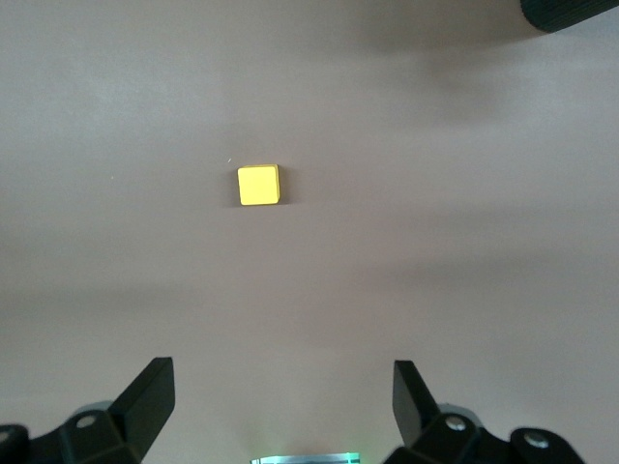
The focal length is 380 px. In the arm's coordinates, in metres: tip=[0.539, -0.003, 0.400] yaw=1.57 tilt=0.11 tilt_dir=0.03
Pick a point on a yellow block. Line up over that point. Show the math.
Yellow block: at (258, 181)
Going straight down, the gripper lands at: (300, 214)
Error right in the image ~ -0.054 m
Error up in the image ~ 0.053 m
Image right, in the arm's axes = (cos(yaw), sin(yaw)) = (cos(1.57), sin(1.57)) = (0.001, 1.000)
Image up, in the arm's axes = (-sin(yaw), cos(yaw)) = (-1.000, 0.001)
Move = error right * image right + error up * image up = -0.054 * (0.001, 1.000) + 0.053 * (-1.000, 0.001) = (-0.053, -0.054) m
Target = tip + move = (0.539, -0.003) + (-0.053, -0.054) = (0.486, -0.057) m
Length of the move = sqrt((-0.053)**2 + (-0.054)**2) = 0.076 m
Lined up to begin with (within 0.02 m)? 0.076 >= 0.02, so no
